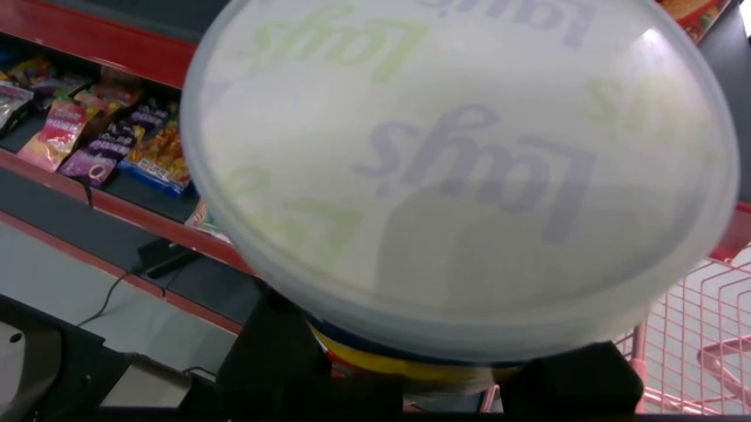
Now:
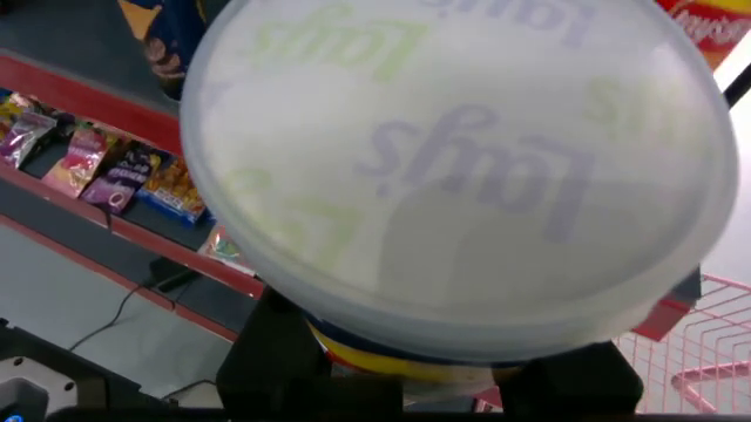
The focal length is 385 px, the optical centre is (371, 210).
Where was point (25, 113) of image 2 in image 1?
[1, 85]
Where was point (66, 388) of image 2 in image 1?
[12, 340]
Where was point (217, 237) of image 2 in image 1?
[205, 209]
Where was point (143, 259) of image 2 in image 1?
[130, 244]
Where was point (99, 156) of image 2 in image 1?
[78, 128]
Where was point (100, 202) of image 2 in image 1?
[79, 174]
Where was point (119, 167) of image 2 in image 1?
[100, 139]
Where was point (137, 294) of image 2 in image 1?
[125, 281]
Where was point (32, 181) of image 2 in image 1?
[8, 156]
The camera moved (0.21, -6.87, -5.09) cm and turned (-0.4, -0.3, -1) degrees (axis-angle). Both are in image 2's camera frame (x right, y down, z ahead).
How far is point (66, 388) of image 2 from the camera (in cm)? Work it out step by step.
Match in image 1: (12, 340)
Lens distortion: small
With the camera's turn undone = (12, 340) rotated by (0.4, 0.3, 1) degrees = (14, 330)
Parallax in y = 330 - 388 = -58 px
Pixels from centre = 330 - 210 = 120 px
Depth = (focal length * move down - pixels from centre * move ahead) / parallax = (385 * (-6.87) - 120 * (-5.09)) / (-58) = (-2644.95 - (-610.8)) / (-58) = -2034.15 / (-58) = 35.1 cm
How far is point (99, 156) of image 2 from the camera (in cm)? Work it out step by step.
Match in image 1: (78, 128)
Lens distortion: small
With the camera's turn undone = (78, 128) rotated by (0.4, 0.3, 1) degrees = (82, 120)
Parallax in y = 120 - 156 = -36 px
Pixels from centre = 120 - 210 = -90 px
Depth = (focal length * move down - pixels from centre * move ahead) / parallax = (385 * (-6.87) - (-90) * (-5.09)) / (-36) = (-2644.95 - 458.1) / (-36) = -3103.05 / (-36) = 86.2 cm
